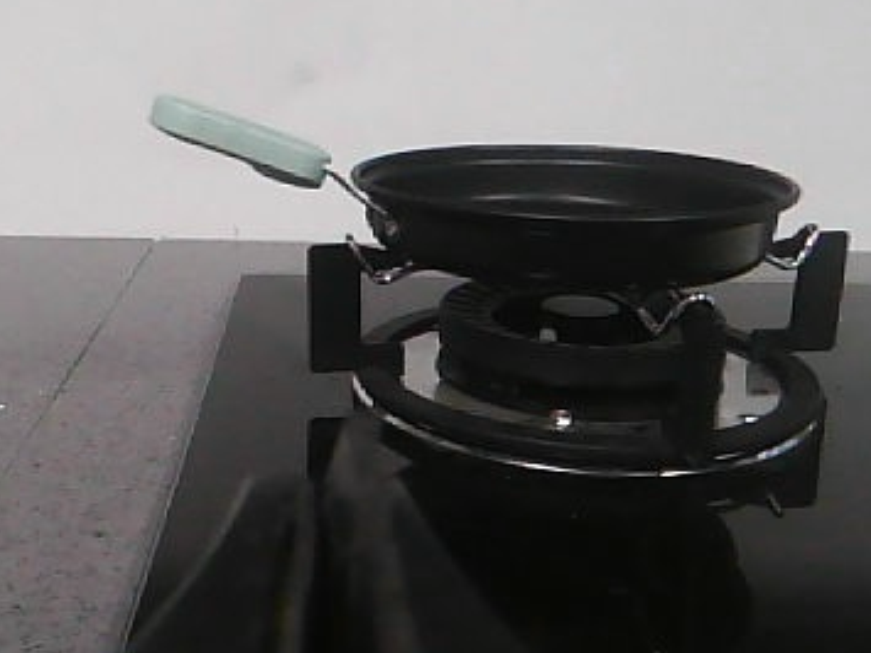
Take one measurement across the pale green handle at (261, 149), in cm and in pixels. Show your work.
Real span ≈ 6.3 cm
Edge pixels: (154, 108), (326, 174)
Span in pixels = √((326 − 154)² + (174 − 108)²) = 184 px
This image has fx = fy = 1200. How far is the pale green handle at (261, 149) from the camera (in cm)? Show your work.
Distance = focal length × real span / span in pixels = 1200 × 6.3 / 184 = 41.1 cm
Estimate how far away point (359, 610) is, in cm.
9.9
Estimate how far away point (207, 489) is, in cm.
39.4
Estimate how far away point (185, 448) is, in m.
0.428
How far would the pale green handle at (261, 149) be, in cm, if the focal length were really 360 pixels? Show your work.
Distance = focal length × real span / span in pixels = 360 × 6.3 / 184 = 12.3 cm
